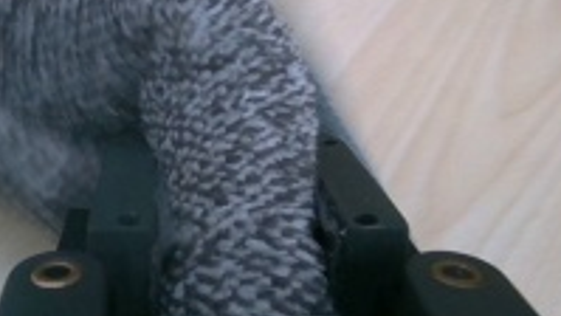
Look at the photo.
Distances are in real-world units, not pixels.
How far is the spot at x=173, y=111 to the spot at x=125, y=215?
0.018 metres
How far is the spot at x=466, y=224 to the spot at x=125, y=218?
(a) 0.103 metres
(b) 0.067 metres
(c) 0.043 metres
a
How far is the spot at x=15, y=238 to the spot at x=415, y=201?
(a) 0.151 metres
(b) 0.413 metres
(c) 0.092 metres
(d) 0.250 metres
c
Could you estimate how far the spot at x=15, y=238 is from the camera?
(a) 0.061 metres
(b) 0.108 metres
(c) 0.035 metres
b
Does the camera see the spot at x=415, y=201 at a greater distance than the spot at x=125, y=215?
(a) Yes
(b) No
a
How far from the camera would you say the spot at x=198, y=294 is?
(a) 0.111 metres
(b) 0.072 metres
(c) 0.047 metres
b
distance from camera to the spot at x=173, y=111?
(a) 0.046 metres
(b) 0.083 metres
b
